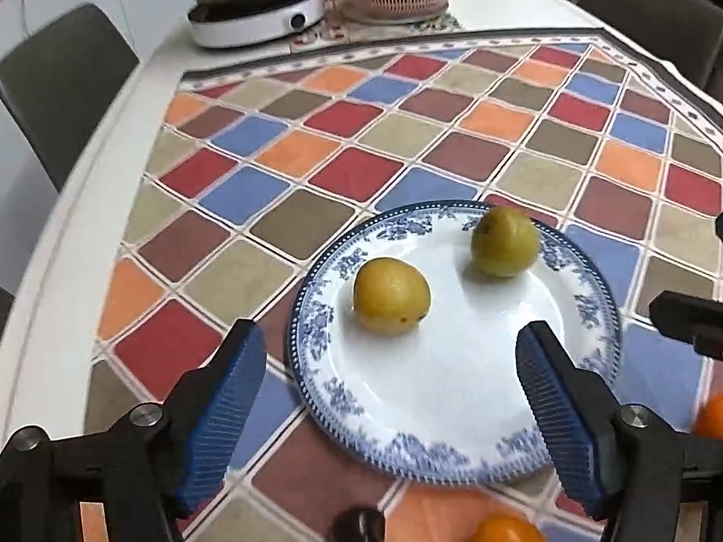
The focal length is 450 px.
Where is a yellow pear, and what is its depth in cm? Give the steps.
Position in the image: (391, 297)
Opposite edges: (391, 257), (391, 336)
Size in the image = 336 - 257 = 79 px
Actual size ≈ 4.8 cm
Distance = focal length × actual size / size in the image = 450 × 4.8 / 79 = 27.3 cm
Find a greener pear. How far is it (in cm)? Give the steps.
Position in the image: (506, 240)
Opposite edges: (505, 205), (505, 279)
Size in the image = 279 - 205 = 74 px
Actual size ≈ 5.0 cm
Distance = focal length × actual size / size in the image = 450 × 5.0 / 74 = 30.4 cm
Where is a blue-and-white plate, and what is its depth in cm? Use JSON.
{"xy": [455, 446], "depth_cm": 22.1}
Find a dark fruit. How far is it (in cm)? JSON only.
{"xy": [358, 530], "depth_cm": 17.6}
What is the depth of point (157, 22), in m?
1.617
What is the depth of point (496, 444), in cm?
21.8
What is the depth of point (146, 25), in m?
1.613
